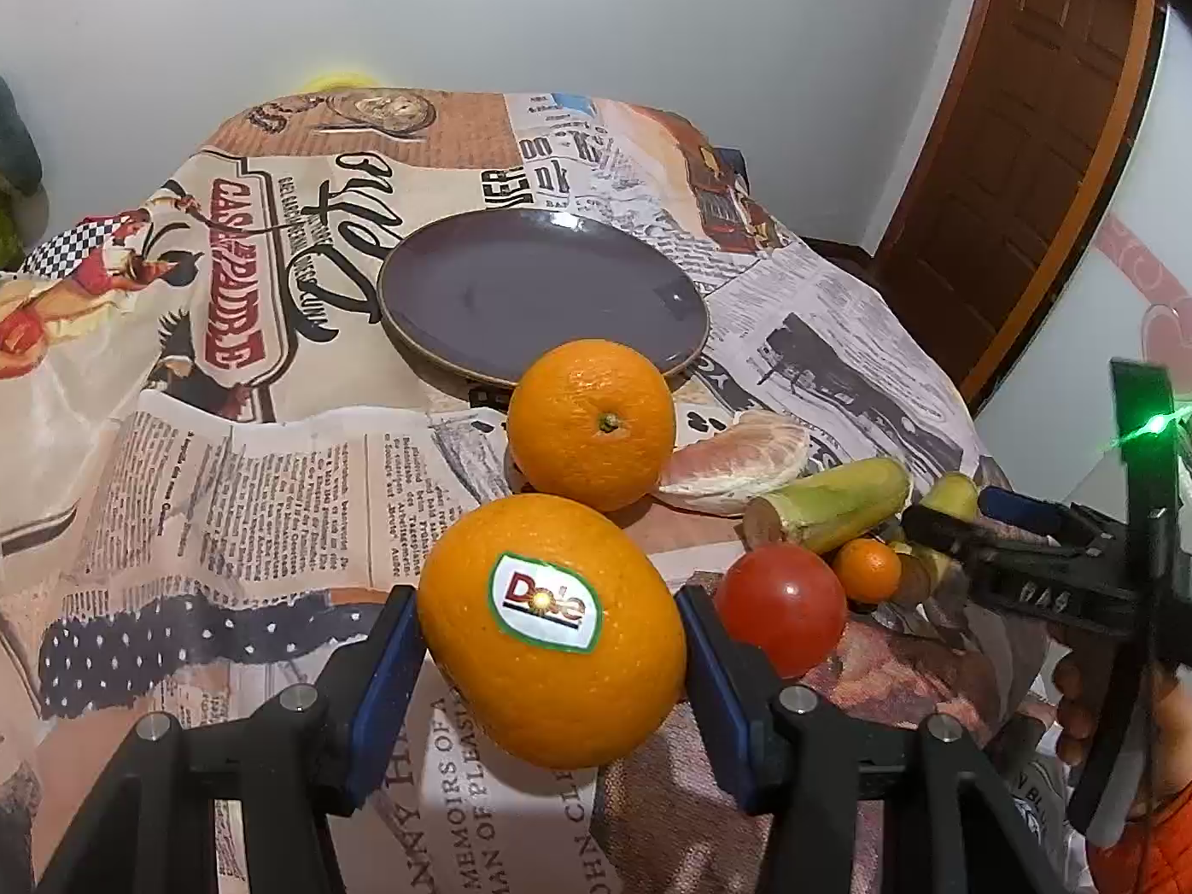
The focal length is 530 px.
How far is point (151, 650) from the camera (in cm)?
13.4
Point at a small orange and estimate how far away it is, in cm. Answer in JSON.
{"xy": [590, 414], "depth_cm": 18.5}
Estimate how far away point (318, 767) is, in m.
0.062
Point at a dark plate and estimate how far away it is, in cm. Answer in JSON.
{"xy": [476, 290], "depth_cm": 30.2}
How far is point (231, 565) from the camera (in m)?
0.169
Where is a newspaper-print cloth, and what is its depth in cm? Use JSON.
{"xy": [196, 464], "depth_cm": 18.8}
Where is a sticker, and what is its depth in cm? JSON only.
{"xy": [547, 606], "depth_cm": 8.5}
